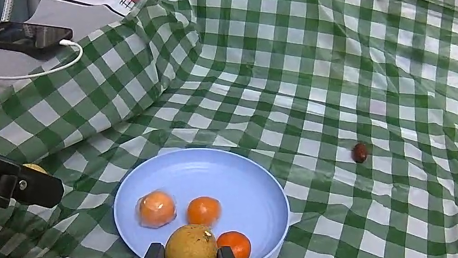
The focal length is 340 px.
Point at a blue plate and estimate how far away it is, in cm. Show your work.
Position in the image: (254, 202)
Edges: (114, 197), (289, 213)
Size in the image = sqrt((289 - 114)^2 + (213 - 197)^2) = 176 px
Physical size ≈ 20.2 cm
Depth = focal length * physical size / size in the image = 340 * 20.2 / 176 = 39.0 cm
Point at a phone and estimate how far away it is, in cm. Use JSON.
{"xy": [31, 39], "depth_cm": 41.7}
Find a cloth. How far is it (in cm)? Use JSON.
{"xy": [297, 24], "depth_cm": 62.7}
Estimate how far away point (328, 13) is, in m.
0.59
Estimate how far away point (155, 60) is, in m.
0.60
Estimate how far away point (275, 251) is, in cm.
36.3
